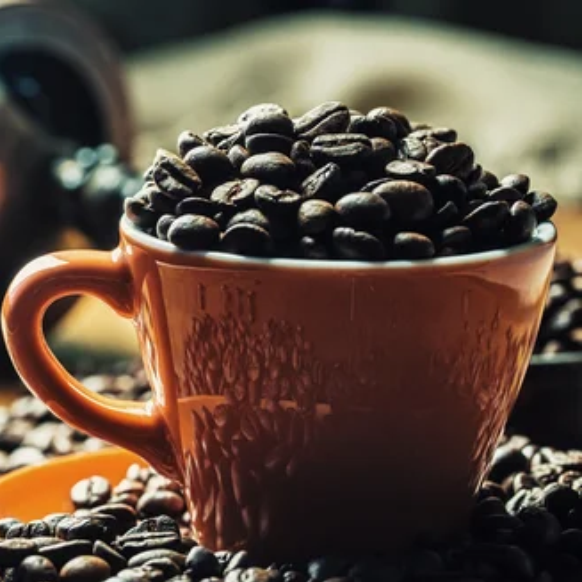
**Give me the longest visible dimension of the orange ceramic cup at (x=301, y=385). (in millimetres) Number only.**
92

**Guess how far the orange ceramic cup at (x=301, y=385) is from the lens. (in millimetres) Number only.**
439

